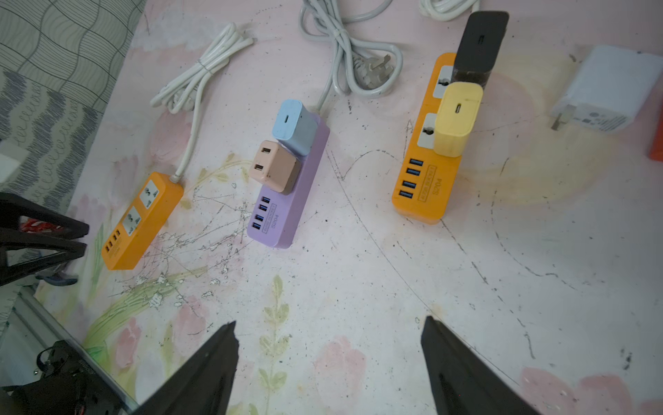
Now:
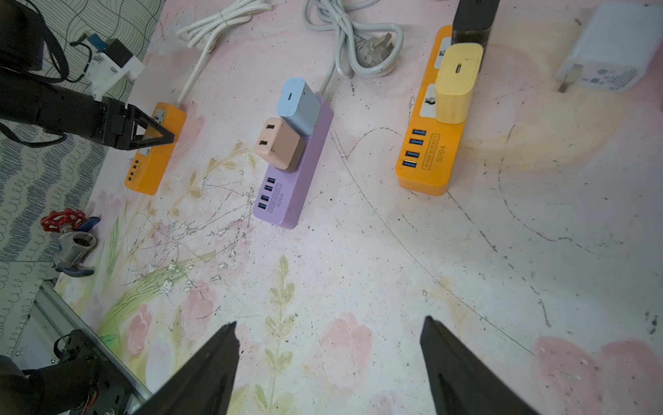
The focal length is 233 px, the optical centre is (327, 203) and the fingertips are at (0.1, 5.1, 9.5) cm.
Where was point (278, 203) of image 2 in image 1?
[272, 224]
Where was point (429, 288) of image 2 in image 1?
[422, 316]
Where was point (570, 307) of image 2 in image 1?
[553, 341]
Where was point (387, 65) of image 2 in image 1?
[385, 89]
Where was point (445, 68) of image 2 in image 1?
[446, 106]
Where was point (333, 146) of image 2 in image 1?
[329, 165]
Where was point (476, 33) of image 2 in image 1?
[477, 74]
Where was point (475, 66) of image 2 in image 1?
[474, 107]
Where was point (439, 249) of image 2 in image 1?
[432, 277]
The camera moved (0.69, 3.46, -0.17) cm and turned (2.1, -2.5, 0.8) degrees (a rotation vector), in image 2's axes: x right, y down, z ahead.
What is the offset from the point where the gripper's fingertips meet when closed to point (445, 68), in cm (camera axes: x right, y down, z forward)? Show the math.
Match in image 1: (446, 106)
Lens distortion: small
Corrected for the turn = (446, 106) rotated by (-2.1, 2.5, -0.8) degrees = (456, 112)
Parallax in y = 112 - 68 = 44 px
Pixels from centre = 112 - 203 = -91 px
Depth = (focal length × move down - pixels from centre × move ahead) / parallax = (233 × 3.46 - (-91) × (-0.17)) / 44 = (806.18 - 15.47) / 44 = 790.71 / 44 = 18.0 cm
Right of the camera ≈ 9.2 cm
Down from the camera ≈ -9.8 cm
Offset = (right, down, depth) - fingertips = (9.2, -9.8, 18.0) - (0.1, 5.1, 9.5) = (9.1, -14.9, 8.5) cm
Between the fingers? no
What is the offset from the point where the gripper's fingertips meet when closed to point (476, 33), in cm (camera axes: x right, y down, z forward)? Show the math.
Match in image 1: (477, 74)
Lens distortion: small
Corrected for the turn = (477, 74) rotated by (-2.1, 2.5, -0.8) degrees = (487, 79)
Parallax in y = 79 - 33 = 46 px
Pixels from centre = 79 - 203 = -124 px
Depth = (focal length × move down - pixels from centre × move ahead) / parallax = (233 × 3.46 - (-124) × (-0.17)) / 46 = (806.18 - 21.08) / 46 = 785.1 / 46 = 17.1 cm
Right of the camera ≈ 11.0 cm
Down from the camera ≈ -11.7 cm
Offset = (right, down, depth) - fingertips = (11.0, -11.7, 17.1) - (0.1, 5.1, 9.5) = (10.9, -16.8, 7.6) cm
Between the fingers? no
